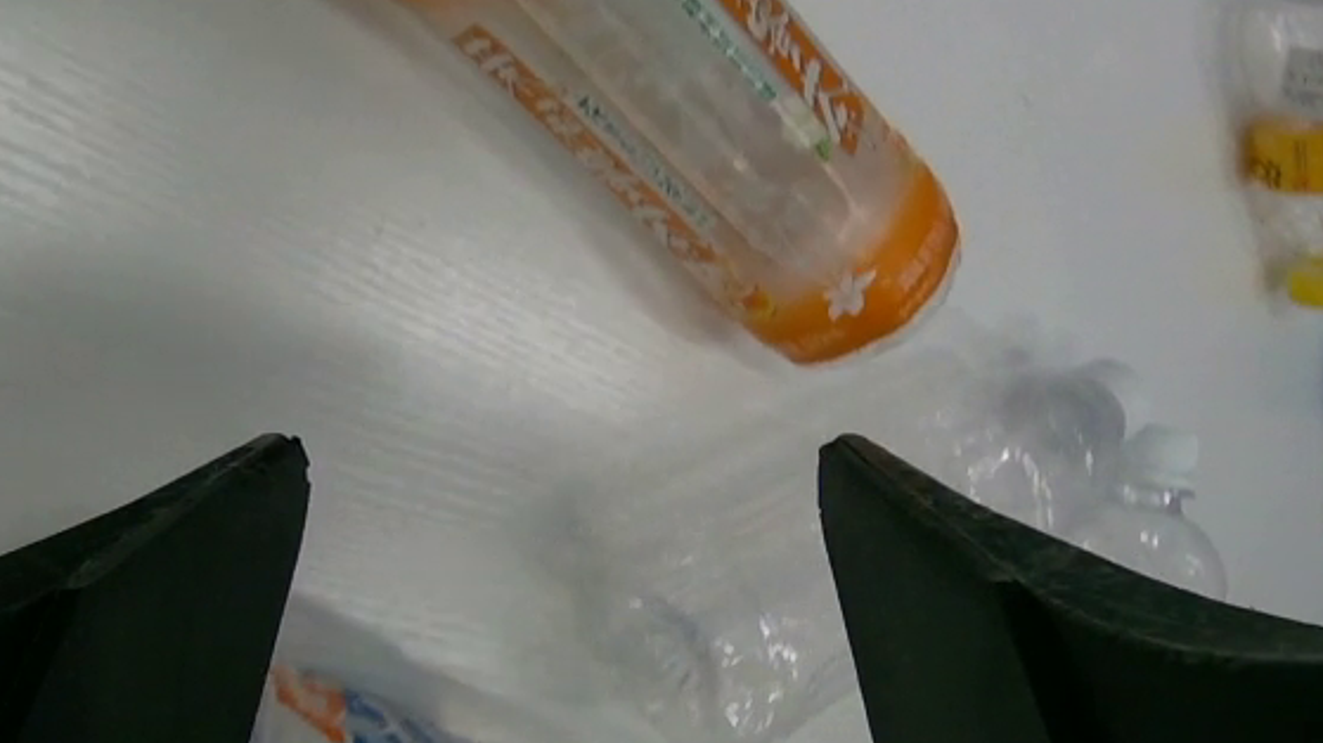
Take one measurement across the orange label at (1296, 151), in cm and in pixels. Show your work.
True size ≈ 2.8 cm
Edges: (1296, 128), (1296, 192)
Size in pixels = 192 − 128 = 64 px
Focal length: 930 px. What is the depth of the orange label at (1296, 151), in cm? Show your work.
Depth = focal length × true size / size in pixels = 930 × 2.8 / 64 = 40.7 cm
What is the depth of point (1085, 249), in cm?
37.7
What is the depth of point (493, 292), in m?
0.248
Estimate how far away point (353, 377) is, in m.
0.232
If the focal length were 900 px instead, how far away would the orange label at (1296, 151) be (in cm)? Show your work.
Depth = focal length × true size / size in pixels = 900 × 2.8 / 64 = 39.4 cm
